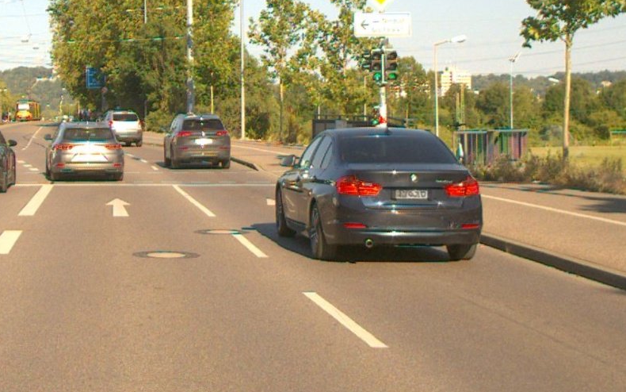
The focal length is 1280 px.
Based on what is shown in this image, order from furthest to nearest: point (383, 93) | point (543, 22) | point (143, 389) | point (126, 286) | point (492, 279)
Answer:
point (383, 93) → point (543, 22) → point (492, 279) → point (126, 286) → point (143, 389)

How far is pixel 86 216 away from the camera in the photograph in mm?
20479

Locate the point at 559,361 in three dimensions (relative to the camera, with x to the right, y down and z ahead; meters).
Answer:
(1.60, 1.02, 8.74)

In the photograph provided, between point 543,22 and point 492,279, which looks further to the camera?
point 543,22

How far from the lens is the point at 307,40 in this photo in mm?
63235

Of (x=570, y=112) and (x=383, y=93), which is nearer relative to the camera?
(x=570, y=112)

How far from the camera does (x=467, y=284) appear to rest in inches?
494

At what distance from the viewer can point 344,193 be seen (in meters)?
13.4

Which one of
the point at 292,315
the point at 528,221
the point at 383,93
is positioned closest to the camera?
the point at 292,315

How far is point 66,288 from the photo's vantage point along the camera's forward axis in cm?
1172

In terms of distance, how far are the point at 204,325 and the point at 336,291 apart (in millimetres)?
2357

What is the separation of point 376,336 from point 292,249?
6646 mm

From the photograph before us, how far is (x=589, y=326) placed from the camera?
10073 mm

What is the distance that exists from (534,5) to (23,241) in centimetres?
1635

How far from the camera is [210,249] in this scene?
15.4 metres

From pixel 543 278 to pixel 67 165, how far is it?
761 inches

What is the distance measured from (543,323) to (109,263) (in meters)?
5.26

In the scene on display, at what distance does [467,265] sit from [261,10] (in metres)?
49.4

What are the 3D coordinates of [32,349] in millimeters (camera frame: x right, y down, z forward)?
(-1879, 986, 8515)

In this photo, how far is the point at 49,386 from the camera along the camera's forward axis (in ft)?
24.1

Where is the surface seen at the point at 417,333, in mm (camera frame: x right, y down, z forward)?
(757, 957, 9642)

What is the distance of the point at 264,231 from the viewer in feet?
58.8

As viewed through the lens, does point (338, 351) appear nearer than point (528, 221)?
Yes
